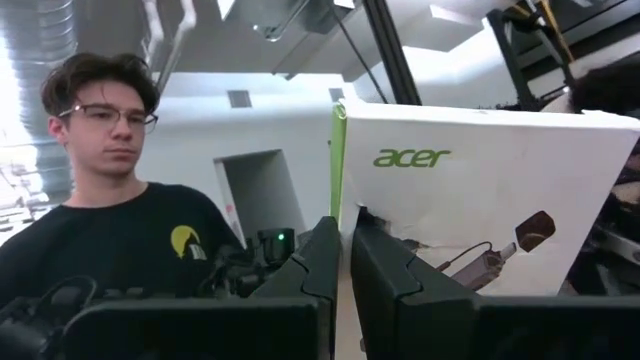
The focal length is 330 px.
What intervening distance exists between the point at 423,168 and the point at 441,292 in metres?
0.046

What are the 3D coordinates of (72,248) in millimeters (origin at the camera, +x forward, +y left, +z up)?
(514, 392, -113)

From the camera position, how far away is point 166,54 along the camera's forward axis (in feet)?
9.981

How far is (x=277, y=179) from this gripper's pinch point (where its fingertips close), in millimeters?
3854

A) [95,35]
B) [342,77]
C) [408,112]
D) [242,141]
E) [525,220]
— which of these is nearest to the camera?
[408,112]

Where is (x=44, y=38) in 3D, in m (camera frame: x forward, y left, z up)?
(2.508, 2.130, 1.083)

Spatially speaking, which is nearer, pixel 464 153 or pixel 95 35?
pixel 464 153

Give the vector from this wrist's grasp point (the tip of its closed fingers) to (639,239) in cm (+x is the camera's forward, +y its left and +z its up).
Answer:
(6.5, -16.2, -1.5)

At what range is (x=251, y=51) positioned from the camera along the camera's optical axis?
142.99 inches

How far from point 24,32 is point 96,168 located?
9.144 ft

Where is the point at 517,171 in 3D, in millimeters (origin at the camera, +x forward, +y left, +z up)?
(104, -64, 2)

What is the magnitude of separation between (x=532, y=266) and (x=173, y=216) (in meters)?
0.586

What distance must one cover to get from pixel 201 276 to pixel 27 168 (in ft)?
10.515

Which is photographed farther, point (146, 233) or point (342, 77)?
point (342, 77)

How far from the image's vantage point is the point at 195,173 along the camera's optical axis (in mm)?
3629

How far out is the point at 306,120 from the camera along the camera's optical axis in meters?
4.279

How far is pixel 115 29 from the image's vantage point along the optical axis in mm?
2754

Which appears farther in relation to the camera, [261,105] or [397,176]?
[261,105]

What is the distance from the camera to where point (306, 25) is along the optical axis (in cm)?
332.0

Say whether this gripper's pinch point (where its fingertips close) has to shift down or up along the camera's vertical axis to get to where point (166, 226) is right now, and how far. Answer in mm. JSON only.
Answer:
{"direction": "down", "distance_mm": 68}

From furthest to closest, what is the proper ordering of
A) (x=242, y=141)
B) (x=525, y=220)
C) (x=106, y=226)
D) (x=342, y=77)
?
(x=342, y=77) → (x=242, y=141) → (x=106, y=226) → (x=525, y=220)

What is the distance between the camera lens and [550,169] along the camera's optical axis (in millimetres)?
105

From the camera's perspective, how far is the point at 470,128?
0.094 m

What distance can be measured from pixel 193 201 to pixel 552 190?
2.055 ft

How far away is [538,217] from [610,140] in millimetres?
32

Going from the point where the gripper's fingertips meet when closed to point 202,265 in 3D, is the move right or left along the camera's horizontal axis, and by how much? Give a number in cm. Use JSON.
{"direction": "left", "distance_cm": 21.7}

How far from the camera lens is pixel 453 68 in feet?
12.946
